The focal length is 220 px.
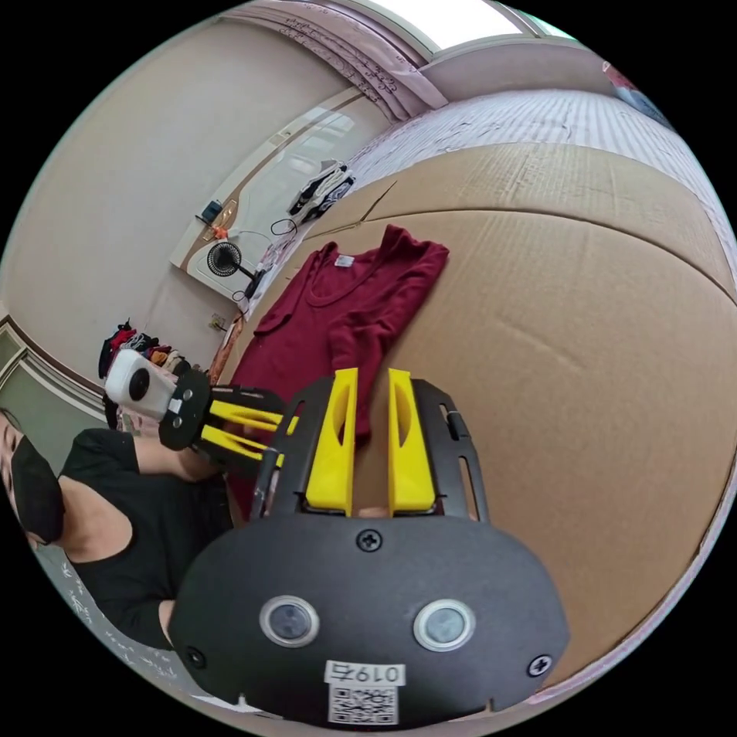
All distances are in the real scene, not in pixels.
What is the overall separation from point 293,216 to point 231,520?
4.828 meters

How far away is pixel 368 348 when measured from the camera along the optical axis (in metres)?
0.751

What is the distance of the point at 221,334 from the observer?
15.806 feet

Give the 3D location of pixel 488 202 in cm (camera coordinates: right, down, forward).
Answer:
(50.3, -71.1, 66.7)

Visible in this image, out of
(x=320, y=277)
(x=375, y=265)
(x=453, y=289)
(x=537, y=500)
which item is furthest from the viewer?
(x=320, y=277)

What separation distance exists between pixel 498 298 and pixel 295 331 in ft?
3.545

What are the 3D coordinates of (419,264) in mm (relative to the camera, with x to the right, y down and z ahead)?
(186, -379, 719)

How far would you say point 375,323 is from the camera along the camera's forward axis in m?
0.753

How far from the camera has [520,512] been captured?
1.026 ft

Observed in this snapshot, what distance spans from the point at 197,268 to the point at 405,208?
4.820 m

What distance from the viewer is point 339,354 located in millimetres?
859

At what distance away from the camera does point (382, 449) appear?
606 millimetres

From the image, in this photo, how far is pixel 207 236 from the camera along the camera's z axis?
11.419ft

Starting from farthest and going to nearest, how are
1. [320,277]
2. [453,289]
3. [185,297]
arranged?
1. [185,297]
2. [320,277]
3. [453,289]

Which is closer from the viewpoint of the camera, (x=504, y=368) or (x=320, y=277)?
(x=504, y=368)

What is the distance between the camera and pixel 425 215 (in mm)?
911

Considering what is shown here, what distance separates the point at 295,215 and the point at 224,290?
2232mm

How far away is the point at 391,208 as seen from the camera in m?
1.182

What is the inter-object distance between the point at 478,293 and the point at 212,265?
4.253 metres

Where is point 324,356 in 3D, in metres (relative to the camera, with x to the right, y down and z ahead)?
(-0.194, -0.054, 0.941)

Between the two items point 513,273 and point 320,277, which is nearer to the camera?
point 513,273

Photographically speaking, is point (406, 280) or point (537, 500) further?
point (406, 280)

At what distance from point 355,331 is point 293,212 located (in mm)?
4076
